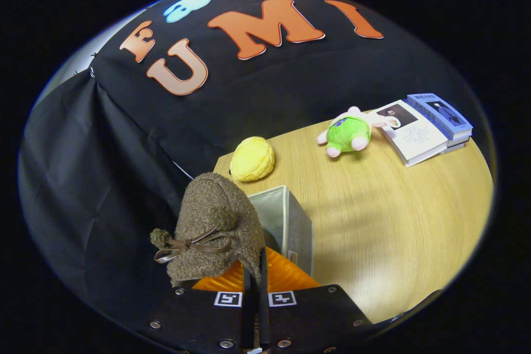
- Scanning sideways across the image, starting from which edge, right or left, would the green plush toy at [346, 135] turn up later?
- Left
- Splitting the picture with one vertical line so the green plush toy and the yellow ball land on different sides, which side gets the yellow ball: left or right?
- Left
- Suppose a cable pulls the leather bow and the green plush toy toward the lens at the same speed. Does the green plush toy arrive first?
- No
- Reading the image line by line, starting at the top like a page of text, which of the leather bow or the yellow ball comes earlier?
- The yellow ball
